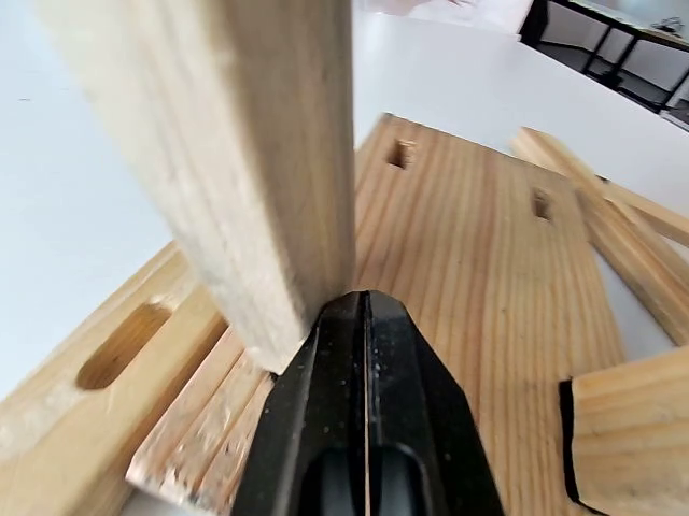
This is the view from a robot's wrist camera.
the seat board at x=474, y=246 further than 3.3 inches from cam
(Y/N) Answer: Y.
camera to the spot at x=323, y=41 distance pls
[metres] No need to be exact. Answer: Close to 0.05 metres.
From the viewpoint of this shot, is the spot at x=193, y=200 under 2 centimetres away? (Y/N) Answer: N.
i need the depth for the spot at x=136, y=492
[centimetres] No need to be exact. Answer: The depth is 9 centimetres.
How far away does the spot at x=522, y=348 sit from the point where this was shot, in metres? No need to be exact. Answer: It's roughly 0.12 metres from the lens.
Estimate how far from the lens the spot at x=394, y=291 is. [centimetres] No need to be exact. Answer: The spot at x=394, y=291 sits about 13 centimetres away.
